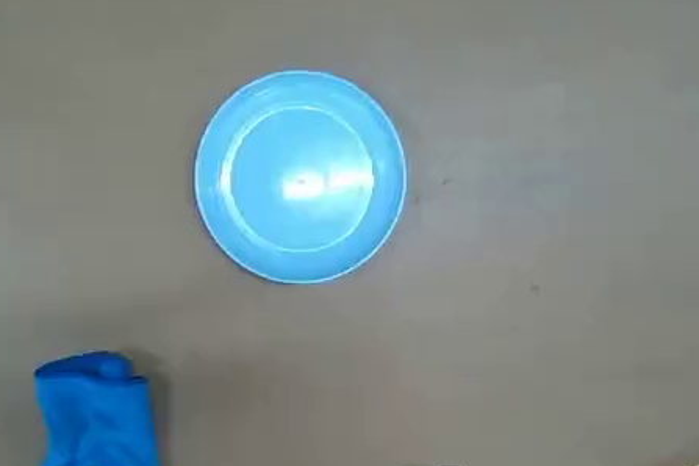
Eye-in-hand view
The light-blue plastic plate is approximately 19.7 cm in width.
The depth of the light-blue plastic plate is 58.2 cm.
